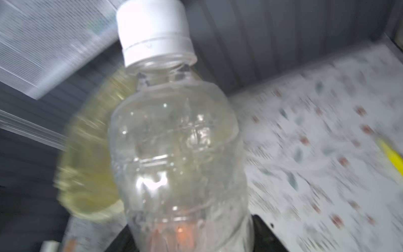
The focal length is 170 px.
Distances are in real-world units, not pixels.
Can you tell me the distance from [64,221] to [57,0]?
0.807m

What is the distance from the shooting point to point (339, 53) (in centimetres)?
45.6

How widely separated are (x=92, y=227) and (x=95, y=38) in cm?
62.5

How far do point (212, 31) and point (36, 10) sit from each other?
1.099ft

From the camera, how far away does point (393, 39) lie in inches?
16.35

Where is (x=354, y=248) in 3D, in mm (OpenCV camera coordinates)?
(256, 193, 288)

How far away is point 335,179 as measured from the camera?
1.117 ft

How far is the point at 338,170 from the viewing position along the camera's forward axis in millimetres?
345

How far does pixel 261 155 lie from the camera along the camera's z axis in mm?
434

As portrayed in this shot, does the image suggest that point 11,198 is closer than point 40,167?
Yes

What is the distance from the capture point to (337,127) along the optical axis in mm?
380

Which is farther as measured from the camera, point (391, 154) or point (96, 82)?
point (96, 82)

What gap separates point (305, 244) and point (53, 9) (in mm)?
608

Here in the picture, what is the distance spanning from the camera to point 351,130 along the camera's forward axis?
364mm

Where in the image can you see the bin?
[87,162]

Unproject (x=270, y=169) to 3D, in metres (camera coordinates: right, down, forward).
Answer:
(0.165, 0.097, 0.409)

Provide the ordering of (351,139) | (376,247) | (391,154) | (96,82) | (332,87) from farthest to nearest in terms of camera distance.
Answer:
(96,82)
(332,87)
(351,139)
(391,154)
(376,247)

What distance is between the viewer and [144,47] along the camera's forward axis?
6.8 cm
